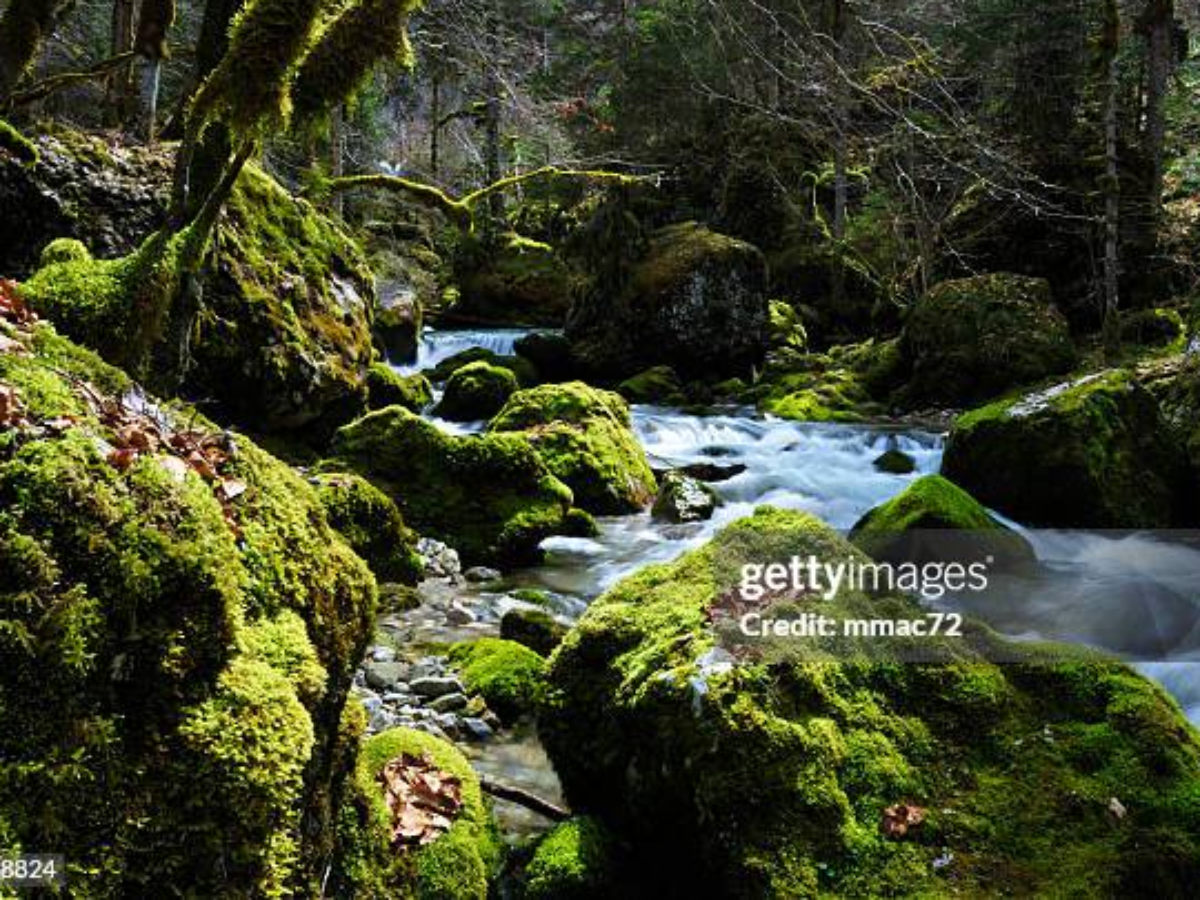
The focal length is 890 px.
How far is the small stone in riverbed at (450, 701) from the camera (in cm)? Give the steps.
Endpoints: (427, 706), (468, 698)
Physical size ~ 27.3 cm
Apparent size = sqrt((468 - 427)**2 + (706 - 698)**2) = 42 px
Depth = focal length * physical size / apparent size = 890 * 27.3 / 42 = 578.5 cm
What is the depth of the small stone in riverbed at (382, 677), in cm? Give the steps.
Endpoints: (364, 676), (408, 674)
Physical size ~ 30.5 cm
Apparent size = sqrt((408 - 364)**2 + (676 - 674)**2) = 44 px
Depth = focal length * physical size / apparent size = 890 * 30.5 / 44 = 616.9 cm
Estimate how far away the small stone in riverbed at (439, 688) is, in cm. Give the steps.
Endpoints: (408, 689), (462, 684)
Physical size ~ 36.4 cm
Apparent size = sqrt((462 - 408)**2 + (689 - 684)**2) = 54 px
Depth = focal length * physical size / apparent size = 890 * 36.4 / 54 = 599.9 cm
